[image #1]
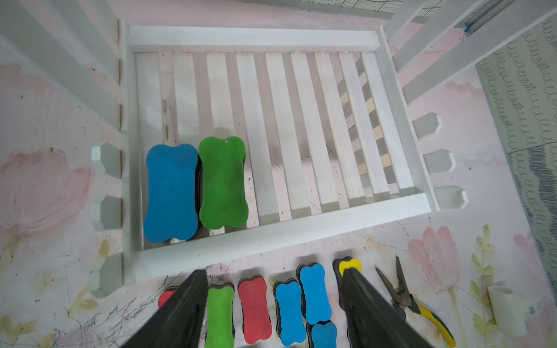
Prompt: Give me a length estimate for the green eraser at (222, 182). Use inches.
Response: 2.6

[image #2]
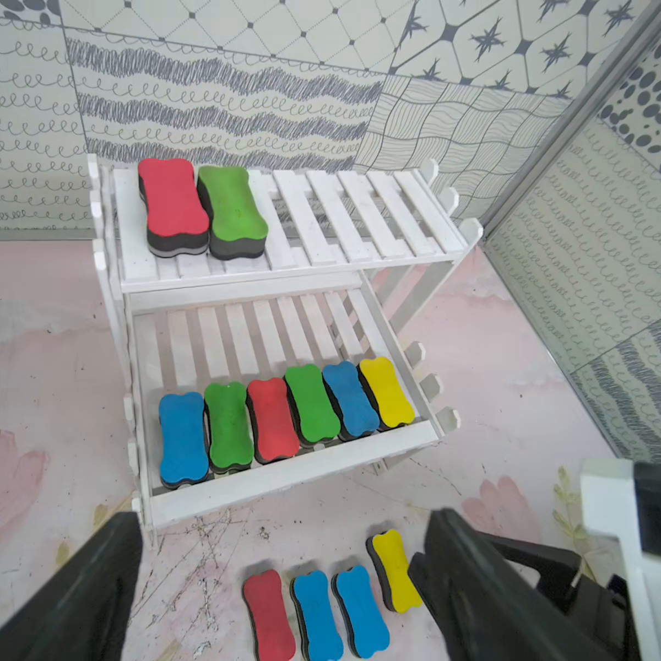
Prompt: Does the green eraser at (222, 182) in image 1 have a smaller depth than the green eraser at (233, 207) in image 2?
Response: Yep

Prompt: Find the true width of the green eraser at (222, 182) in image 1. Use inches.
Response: 1.3

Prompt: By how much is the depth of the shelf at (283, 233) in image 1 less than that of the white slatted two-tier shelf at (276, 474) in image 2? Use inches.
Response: 5.9

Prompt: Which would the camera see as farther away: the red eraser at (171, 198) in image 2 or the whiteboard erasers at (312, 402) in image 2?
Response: whiteboard erasers

